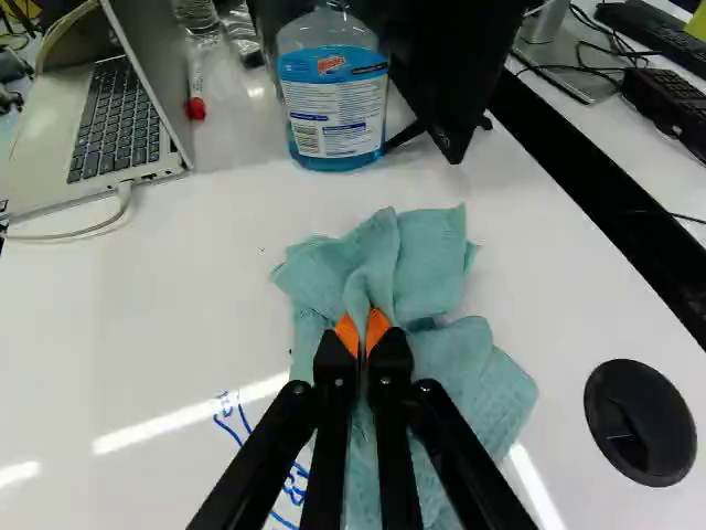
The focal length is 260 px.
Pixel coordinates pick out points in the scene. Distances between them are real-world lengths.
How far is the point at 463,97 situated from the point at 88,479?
1.301ft

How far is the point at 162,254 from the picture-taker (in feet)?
0.84

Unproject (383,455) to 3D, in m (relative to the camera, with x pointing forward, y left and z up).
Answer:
(0.095, -0.007, -0.066)

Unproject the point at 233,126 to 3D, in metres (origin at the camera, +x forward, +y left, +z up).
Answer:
(0.345, 0.170, 0.194)

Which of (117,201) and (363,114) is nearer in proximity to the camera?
(363,114)

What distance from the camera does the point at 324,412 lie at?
113mm

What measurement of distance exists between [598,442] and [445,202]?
0.24 meters

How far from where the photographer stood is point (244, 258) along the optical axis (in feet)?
0.84

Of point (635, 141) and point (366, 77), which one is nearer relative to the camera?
point (366, 77)

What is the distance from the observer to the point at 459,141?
0.790 ft

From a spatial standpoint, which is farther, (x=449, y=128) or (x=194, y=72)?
(x=194, y=72)

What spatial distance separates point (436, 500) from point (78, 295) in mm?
331

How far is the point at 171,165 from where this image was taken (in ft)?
0.96

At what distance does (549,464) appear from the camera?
18.2 cm

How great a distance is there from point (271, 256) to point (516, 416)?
0.24 m

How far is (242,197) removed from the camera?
29.0 centimetres

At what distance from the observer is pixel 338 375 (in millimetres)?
126

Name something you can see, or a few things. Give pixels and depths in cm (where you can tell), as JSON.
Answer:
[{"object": "open laptop", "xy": [110, 123], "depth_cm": 32.4}, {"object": "black round cap", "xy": [641, 423], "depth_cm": 19.1}, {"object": "green towel", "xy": [425, 258]}, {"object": "blue-liquid bottle", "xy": [333, 99], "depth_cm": 23.5}]
